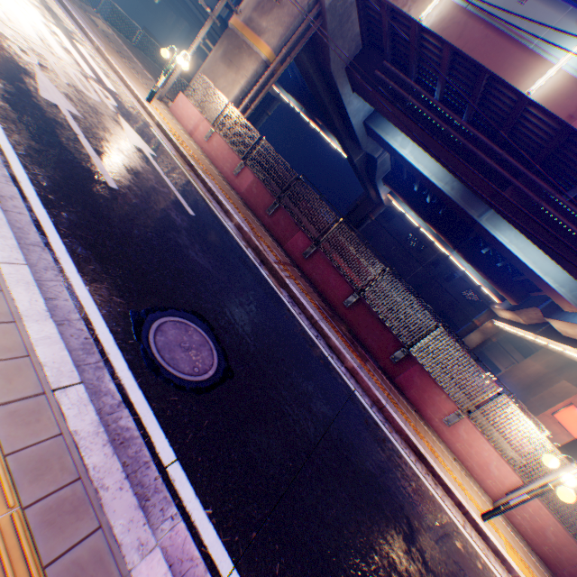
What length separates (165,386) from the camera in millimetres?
3285

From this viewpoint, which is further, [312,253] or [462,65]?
[462,65]

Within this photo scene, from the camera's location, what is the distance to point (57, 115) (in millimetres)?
5852

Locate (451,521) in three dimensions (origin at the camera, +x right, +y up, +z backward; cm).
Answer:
(341, -488, -604)

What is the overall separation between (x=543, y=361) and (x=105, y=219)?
126 ft

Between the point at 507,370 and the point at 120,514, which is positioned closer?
the point at 120,514

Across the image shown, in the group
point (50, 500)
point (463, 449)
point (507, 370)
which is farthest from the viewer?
point (507, 370)

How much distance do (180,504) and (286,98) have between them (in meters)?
49.7

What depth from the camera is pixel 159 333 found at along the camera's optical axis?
378cm

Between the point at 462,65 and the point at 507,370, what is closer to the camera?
the point at 462,65

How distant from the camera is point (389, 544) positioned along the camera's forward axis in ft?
13.6

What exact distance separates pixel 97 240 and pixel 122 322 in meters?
1.50

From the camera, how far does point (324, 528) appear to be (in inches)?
138

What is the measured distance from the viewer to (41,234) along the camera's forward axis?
11.5ft

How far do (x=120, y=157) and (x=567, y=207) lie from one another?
52.2 feet

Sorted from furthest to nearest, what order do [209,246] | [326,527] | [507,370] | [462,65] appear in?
1. [507,370]
2. [462,65]
3. [209,246]
4. [326,527]

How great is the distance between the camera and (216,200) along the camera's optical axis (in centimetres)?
962

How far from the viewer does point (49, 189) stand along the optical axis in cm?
415

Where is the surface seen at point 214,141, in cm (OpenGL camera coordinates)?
(-319, 628, -1237)

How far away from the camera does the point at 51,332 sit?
2.56m

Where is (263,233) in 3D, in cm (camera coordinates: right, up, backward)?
(-91, 203, -1059)

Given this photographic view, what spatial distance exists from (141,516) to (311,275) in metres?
8.81

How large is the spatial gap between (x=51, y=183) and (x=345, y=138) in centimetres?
2353
